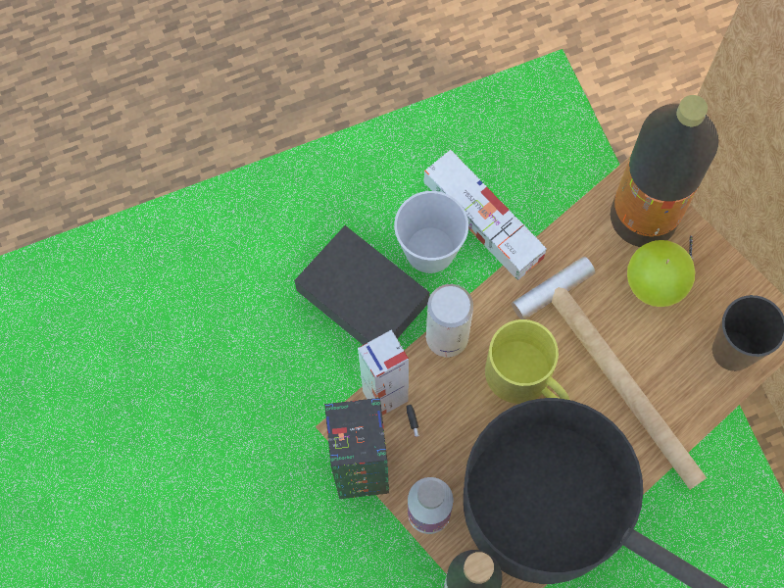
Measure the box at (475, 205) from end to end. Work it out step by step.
True span ≈ 18.3 cm
Opposite edges: (435, 163), (533, 266)
Apparent span = √((533 − 435)² + (266 − 163)²) = 142 px
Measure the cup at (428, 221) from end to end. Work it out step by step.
True span ≈ 9.6 cm
Opposite edges: (415, 194), (450, 263)
Apparent span = √((450 − 415)² + (263 − 194)²) = 77 px
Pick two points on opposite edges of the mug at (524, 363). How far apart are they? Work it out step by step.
True span ≈ 9.9 cm
Opposite edges: (521, 319), (528, 400)
Apparent span = √((528 − 521)² + (400 − 319)²) = 81 px
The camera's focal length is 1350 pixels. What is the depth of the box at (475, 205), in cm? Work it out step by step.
Distance = focal length × true span ÷ apparent span = 1350 × 18.3 ÷ 142 = 174.0 cm
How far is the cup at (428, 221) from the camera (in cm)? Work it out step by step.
Distance = focal length × true span ÷ apparent span = 1350 × 9.6 ÷ 77 = 168.3 cm
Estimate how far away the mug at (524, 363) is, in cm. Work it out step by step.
Distance = focal length × true span ÷ apparent span = 1350 × 9.9 ÷ 81 = 165.0 cm
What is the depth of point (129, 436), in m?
1.657
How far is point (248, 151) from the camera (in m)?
2.574
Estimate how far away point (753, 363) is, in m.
1.624
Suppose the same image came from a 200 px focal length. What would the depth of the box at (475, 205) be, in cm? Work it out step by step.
Distance = focal length × true span ÷ apparent span = 200 × 18.3 ÷ 142 = 25.8 cm
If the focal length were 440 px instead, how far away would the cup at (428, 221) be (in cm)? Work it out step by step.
Distance = focal length × true span ÷ apparent span = 440 × 9.6 ÷ 77 = 54.9 cm
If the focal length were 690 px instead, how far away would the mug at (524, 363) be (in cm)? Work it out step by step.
Distance = focal length × true span ÷ apparent span = 690 × 9.9 ÷ 81 = 84.3 cm
